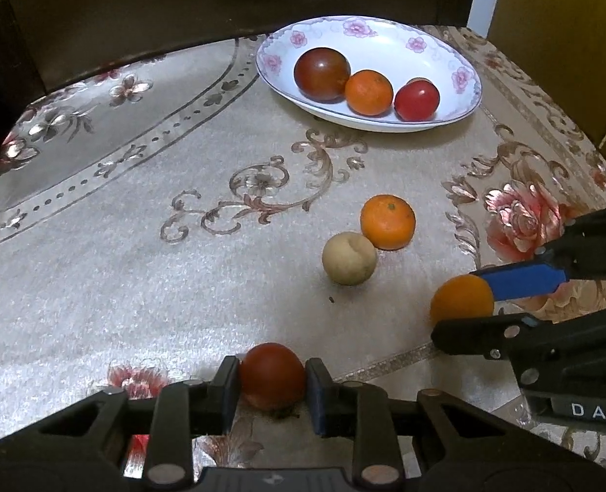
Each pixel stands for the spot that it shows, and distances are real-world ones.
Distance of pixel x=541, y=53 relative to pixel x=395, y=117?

About 73.5 cm

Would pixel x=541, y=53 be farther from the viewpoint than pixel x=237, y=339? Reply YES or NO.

YES

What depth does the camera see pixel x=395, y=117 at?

About 25.3 cm

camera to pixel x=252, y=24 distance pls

About 31.4 cm

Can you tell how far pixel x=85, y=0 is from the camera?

About 23.0 cm

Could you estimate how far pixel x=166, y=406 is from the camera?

About 8.0 cm

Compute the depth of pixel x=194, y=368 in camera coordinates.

About 15.9 cm

